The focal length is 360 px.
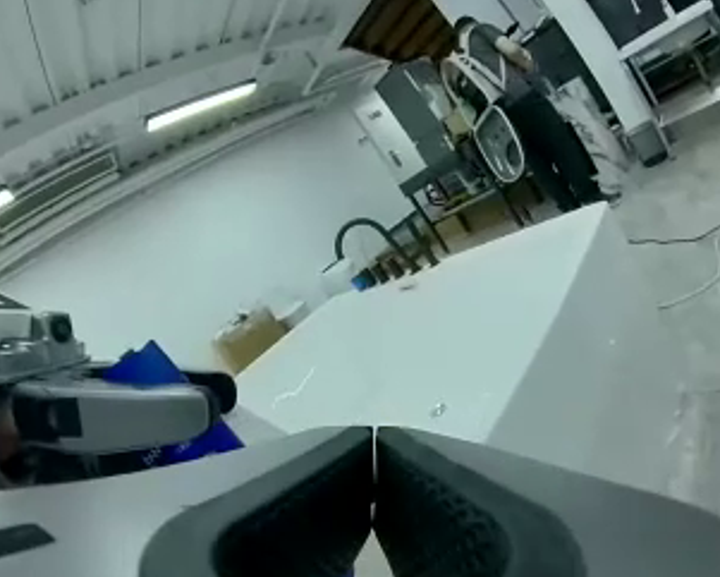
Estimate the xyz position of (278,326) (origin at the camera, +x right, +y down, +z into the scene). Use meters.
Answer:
(-0.816, 0.390, 3.602)

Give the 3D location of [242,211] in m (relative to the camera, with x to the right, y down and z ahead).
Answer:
(-1.461, -0.934, 4.310)

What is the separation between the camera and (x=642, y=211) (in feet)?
5.531

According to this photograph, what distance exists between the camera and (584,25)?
189.5 centimetres

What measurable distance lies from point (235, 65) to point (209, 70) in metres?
0.588

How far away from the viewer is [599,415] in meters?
0.537

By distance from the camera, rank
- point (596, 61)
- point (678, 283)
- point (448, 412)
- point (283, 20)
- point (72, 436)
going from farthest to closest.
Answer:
1. point (283, 20)
2. point (596, 61)
3. point (678, 283)
4. point (448, 412)
5. point (72, 436)

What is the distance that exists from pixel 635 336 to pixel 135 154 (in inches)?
182.78

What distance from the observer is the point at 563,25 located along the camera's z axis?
1988 mm

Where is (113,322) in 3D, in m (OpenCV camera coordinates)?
(-2.670, 0.408, 3.536)

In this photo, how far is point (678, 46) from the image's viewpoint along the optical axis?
149.1 centimetres

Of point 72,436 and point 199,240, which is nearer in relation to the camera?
point 72,436

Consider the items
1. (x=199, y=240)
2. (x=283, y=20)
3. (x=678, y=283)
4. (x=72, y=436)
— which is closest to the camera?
(x=72, y=436)

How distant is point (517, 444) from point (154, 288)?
4.184 meters

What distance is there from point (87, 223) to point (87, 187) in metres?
0.646

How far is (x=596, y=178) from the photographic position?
2.153 m

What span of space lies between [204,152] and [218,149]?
0.336 meters

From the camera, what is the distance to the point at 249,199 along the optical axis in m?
4.362

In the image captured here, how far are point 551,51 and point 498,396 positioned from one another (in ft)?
10.403

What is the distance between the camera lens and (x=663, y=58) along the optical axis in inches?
70.72

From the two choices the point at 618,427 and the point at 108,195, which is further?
the point at 108,195

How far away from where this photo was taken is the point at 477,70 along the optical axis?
189.3cm

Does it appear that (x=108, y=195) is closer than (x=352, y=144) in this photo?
Yes
